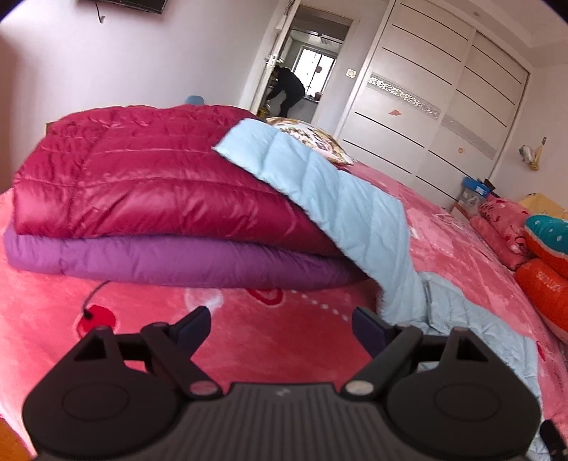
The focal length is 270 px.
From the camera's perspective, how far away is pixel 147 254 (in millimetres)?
234

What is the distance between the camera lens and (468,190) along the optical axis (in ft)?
6.408

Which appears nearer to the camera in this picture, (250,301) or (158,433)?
(158,433)

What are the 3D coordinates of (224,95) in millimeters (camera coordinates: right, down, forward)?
(-581, -1488, 2238)

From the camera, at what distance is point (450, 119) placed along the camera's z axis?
6.141 feet

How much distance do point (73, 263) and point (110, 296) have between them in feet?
0.175

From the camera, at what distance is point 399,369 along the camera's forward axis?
6.8 cm

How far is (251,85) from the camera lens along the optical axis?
2454 mm

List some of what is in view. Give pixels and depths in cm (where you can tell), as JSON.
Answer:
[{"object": "pink bed", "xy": [149, 318]}, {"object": "doorway", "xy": [305, 70], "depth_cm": 280.6}]

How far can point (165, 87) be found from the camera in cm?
151.6

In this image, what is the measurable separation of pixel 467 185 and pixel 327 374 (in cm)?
246.7

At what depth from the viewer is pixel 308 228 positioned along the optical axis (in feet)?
0.904

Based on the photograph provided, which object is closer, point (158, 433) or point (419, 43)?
point (158, 433)

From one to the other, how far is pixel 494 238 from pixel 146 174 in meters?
1.548

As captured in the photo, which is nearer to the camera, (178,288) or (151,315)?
(151,315)

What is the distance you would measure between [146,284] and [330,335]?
0.708 ft

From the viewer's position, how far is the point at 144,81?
129.5 centimetres

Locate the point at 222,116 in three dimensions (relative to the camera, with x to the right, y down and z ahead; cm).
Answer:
(-8.7, -18.5, 33.4)
